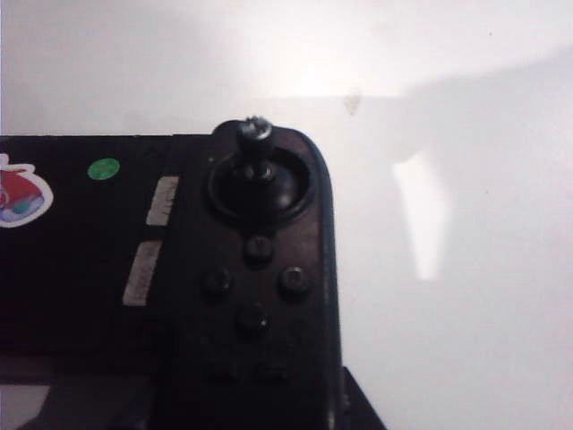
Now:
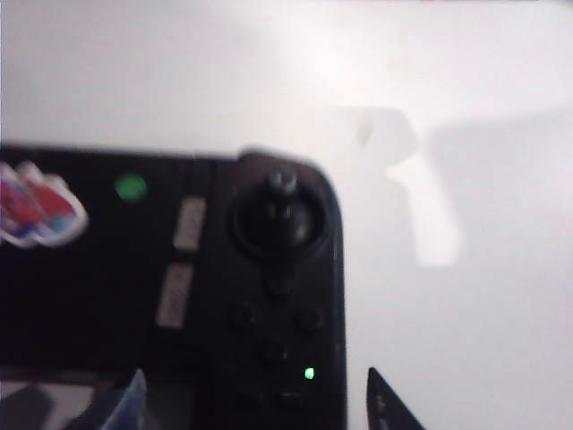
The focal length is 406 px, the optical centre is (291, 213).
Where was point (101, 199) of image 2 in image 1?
[71, 181]
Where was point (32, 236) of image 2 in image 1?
out of view
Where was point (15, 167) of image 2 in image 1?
out of view
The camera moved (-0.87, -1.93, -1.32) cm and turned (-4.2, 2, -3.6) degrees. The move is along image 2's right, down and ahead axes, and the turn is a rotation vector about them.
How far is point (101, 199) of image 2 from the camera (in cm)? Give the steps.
Match in image 1: (71, 181)
Lens distortion: small
With the camera's turn undone = (71, 181) rotated by (4.2, -2, 3.6) degrees = (53, 135)
Parallax in y = 135 − 199 = -64 px
Pixels from centre = 135 − 213 = -78 px
Depth = (focal length × move down − pixels from centre × move ahead) ÷ parallax = (406 × (-1.93) − (-78) × (-1.32)) ÷ (-64) = (-783.58 − 102.96) ÷ (-64) = -886.54 ÷ (-64) = 13.9 cm
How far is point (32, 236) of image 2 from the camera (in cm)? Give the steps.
Match in image 1: out of view, so can't triangulate
Depth ≈ 13.3 cm
